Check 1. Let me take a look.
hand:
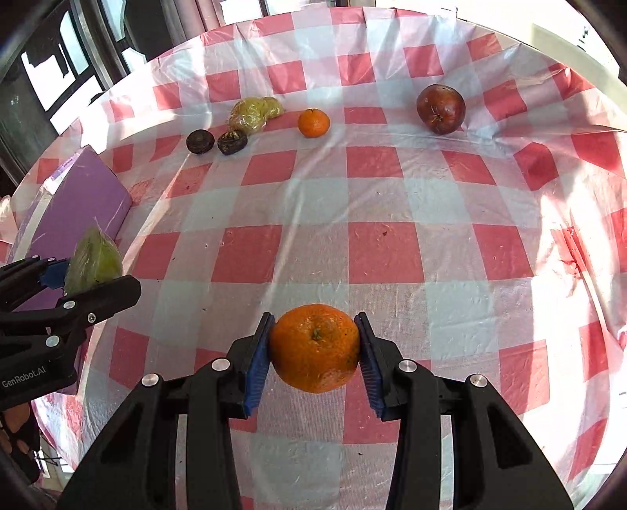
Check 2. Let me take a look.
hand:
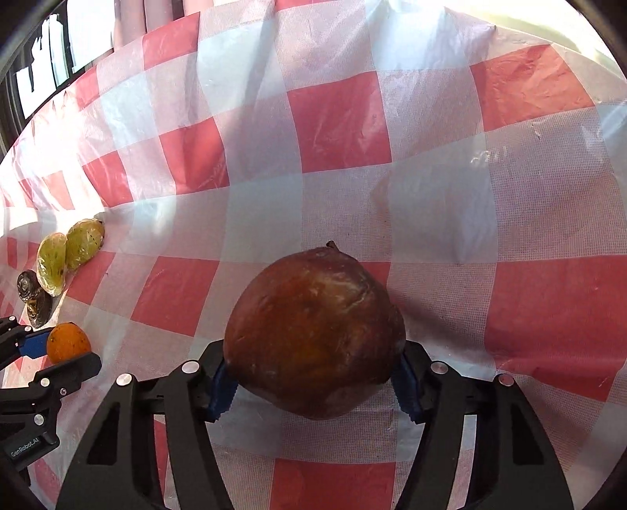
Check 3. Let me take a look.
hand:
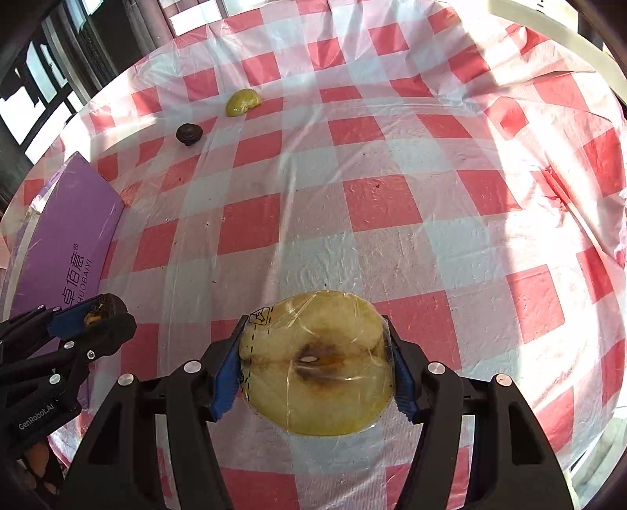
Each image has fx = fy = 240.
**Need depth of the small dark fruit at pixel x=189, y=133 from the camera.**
Around 10.9in

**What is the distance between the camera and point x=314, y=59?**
Around 11.7in

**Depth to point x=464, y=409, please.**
Around 2.4in

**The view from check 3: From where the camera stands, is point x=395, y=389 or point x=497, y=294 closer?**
Point x=395, y=389

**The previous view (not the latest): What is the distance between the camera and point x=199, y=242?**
Around 6.4in

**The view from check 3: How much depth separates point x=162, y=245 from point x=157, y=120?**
Around 4.2in

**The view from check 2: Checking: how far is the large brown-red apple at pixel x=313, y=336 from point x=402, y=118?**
Around 4.6in

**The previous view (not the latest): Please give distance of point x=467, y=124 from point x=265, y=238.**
Around 5.2in

